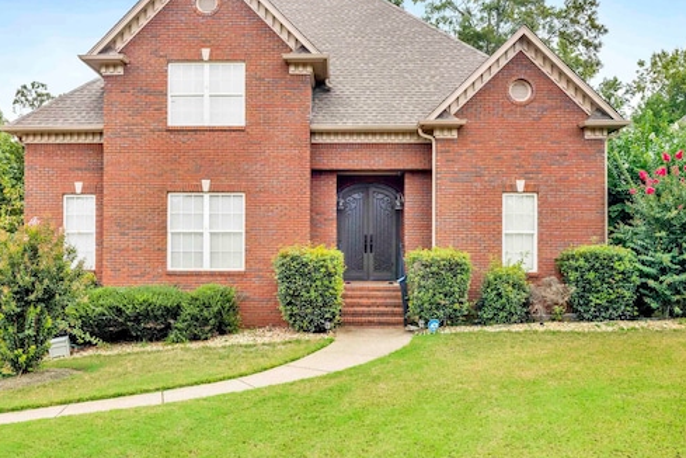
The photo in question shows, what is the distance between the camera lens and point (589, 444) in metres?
5.52

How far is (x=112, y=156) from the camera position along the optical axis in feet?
41.2

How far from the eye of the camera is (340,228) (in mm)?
14664

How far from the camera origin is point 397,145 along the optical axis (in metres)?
13.6

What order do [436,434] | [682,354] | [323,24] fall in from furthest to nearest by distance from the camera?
[323,24], [682,354], [436,434]

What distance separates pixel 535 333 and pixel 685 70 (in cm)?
3975

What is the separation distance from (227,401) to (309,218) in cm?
673

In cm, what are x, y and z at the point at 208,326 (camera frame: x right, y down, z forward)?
(-282, 203, 1125)

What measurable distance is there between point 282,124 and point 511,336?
6.80m

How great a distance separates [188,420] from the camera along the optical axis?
6.02 meters

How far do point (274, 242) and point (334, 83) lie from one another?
488cm

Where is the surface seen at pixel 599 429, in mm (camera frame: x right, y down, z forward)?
(2631, 2060, 5891)

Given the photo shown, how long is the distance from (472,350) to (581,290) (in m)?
4.14

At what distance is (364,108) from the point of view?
45.6 ft

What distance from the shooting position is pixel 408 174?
45.4ft

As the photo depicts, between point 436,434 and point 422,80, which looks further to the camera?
point 422,80

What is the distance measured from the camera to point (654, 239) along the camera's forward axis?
12.4 m

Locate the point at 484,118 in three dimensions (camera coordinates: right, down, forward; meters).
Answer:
(3.29, -2.58, 13.08)

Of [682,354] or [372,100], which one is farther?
[372,100]

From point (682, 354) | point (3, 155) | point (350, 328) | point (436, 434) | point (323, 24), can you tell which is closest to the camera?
point (436, 434)

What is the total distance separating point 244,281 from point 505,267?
19.4 feet

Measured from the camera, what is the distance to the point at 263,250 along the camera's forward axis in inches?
504

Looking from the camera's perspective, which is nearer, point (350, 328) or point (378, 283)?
point (350, 328)
